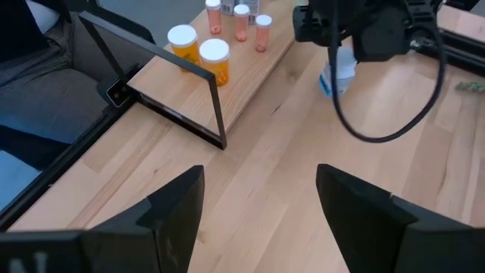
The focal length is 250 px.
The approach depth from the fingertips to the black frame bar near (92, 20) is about 22.8cm.
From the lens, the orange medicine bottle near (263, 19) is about 41.1cm away.
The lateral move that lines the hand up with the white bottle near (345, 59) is 15.4cm to the right.
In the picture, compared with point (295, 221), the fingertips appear higher.
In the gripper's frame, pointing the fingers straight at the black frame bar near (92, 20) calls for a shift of 19.4cm to the left and 8.2cm up.
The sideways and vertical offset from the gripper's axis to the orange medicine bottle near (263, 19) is 2.3cm to the right and 9.3cm up.
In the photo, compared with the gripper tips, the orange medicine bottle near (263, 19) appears higher.
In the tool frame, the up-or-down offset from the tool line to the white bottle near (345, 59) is 3.1cm up.
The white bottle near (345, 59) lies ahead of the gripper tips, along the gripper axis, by 31.3cm.
